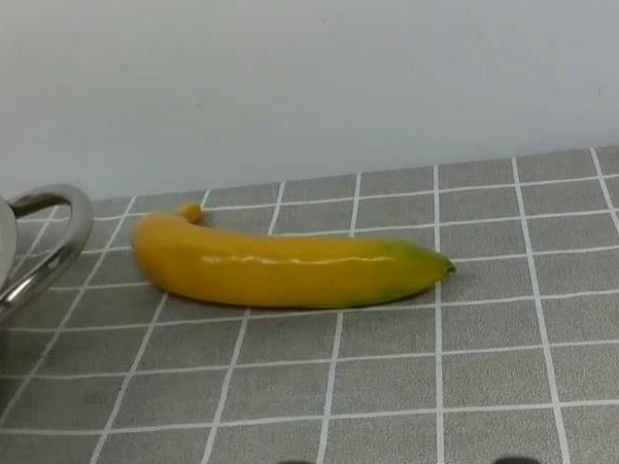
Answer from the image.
Work out how far the spot at pixel 366,266 is from the camera's viewpoint.
1. 0.697m
2. 0.445m

2

Judge whether the spot at pixel 593,386 lies more than 0.59m away from the camera.
1. No
2. Yes

1

Figure out whether the spot at pixel 112,335 or the spot at pixel 237,158 is nearer the camera.
1. the spot at pixel 237,158
2. the spot at pixel 112,335

2

Estimate how far from the lens the spot at pixel 147,390 is.
1. 0.654m
2. 0.289m
3. 0.435m

3

Distance between the spot at pixel 147,390 and the spot at pixel 237,158 please
1. 0.187m
2. 0.115m
3. 0.305m

1

What's the camera depth reading for the spot at pixel 421,45?
1. 0.082m
2. 0.283m
3. 0.524m
4. 0.153m

3

What depth would a depth sensor at the camera report for the spot at pixel 269,146?
1. 0.329m
2. 0.110m
3. 0.191m
4. 0.569m

4

Distance of the spot at pixel 593,386 relative to the spot at pixel 269,146?
1. 0.187m
2. 0.266m

2

